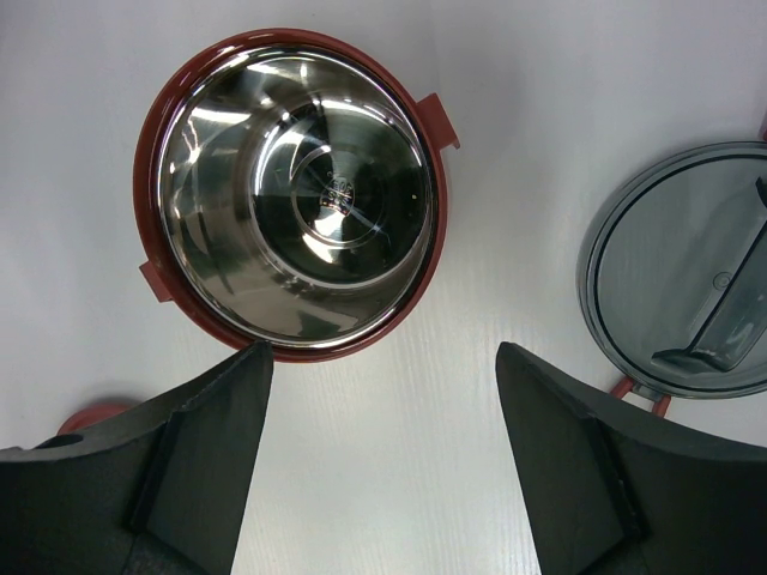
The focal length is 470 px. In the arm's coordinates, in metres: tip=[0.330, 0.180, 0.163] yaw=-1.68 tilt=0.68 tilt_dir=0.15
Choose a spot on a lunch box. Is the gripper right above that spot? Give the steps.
Lunch box: pixel (439, 205)
Spot straight below the gripper: (415, 302)
Offset right in the picture ≈ 0.011 m
Offset up in the picture ≈ 0.044 m
Picture right, in the arm's axes = (cos(yaw), sin(yaw)) = (cos(-1.68), sin(-1.68)) = (-0.109, -0.994)
Picture up, in the arm's axes = (-sin(yaw), cos(yaw)) = (0.994, -0.109)
Move = offset right * picture right + offset up * picture up = 0.011 * (-0.109, -0.994) + 0.044 * (0.994, -0.109) = (0.043, -0.016) m
New position = tip + move = (0.330, 0.180) + (0.043, -0.016) = (0.373, 0.164) m
Distance to move = sqrt(0.043^2 + (-0.016)^2) = 0.046 m
Lined up (within 0.02 m)? 0.046 >= 0.02, so no
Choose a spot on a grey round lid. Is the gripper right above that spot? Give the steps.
Grey round lid: pixel (690, 277)
Spot straight below the gripper: (415, 302)
Offset right in the picture ≈ 0.144 m
Offset up in the picture ≈ 0.002 m
Picture right, in the arm's axes = (cos(yaw), sin(yaw)) = (cos(-1.68), sin(-1.68)) = (-0.109, -0.994)
Picture up, in the arm's axes = (-sin(yaw), cos(yaw)) = (0.994, -0.109)
Move = offset right * picture right + offset up * picture up = 0.144 * (-0.109, -0.994) + 0.002 * (0.994, -0.109) = (-0.014, -0.143) m
New position = tip + move = (0.330, 0.180) + (-0.014, -0.143) = (0.316, 0.037) m
Distance to move = sqrt((-0.014)^2 + (-0.143)^2) = 0.144 m
Lined up (within 0.02 m)? 0.144 >= 0.02, so no
